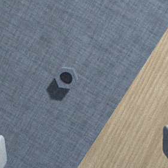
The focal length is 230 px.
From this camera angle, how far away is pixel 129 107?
23.1 centimetres

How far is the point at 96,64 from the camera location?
0.735 ft

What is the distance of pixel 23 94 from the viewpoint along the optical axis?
23.5 centimetres

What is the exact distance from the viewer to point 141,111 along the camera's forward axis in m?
0.231

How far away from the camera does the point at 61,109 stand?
0.773ft

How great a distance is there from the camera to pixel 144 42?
0.711ft

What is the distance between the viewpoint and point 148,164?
24.2 centimetres

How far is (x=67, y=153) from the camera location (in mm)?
245

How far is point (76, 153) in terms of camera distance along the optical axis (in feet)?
0.801
